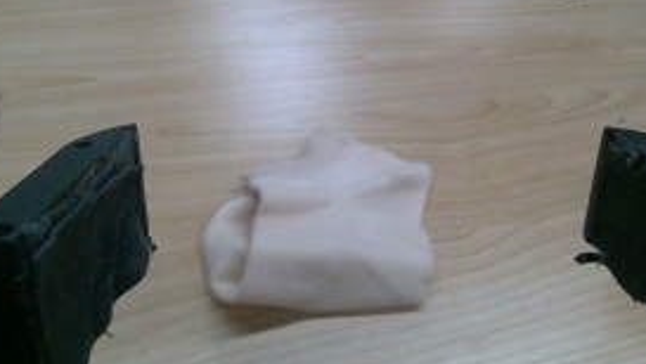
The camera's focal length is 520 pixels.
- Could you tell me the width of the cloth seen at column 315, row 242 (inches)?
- 3.9 inches
